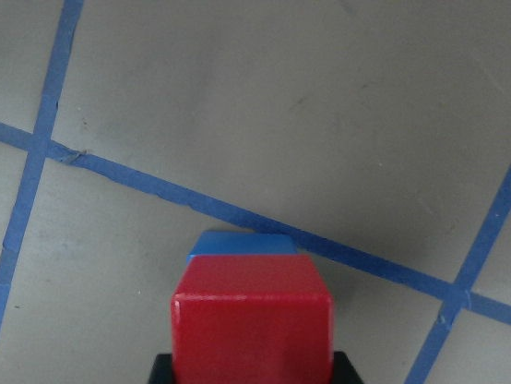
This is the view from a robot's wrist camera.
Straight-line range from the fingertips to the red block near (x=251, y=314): 0.040 metres.
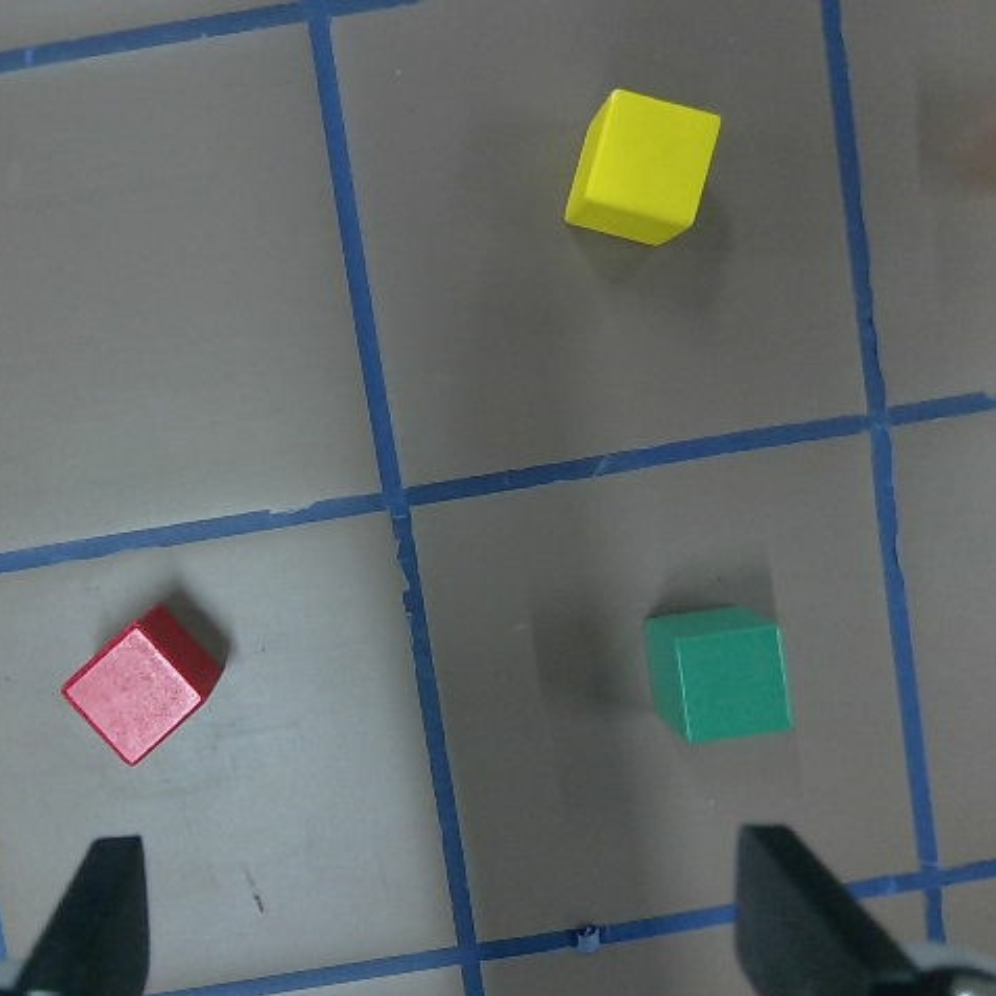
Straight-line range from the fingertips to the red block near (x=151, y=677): 0.300 metres.
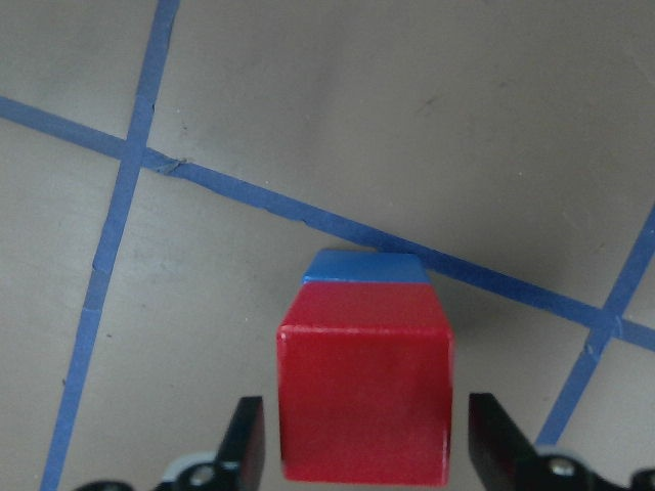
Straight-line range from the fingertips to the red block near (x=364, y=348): 0.040 metres.
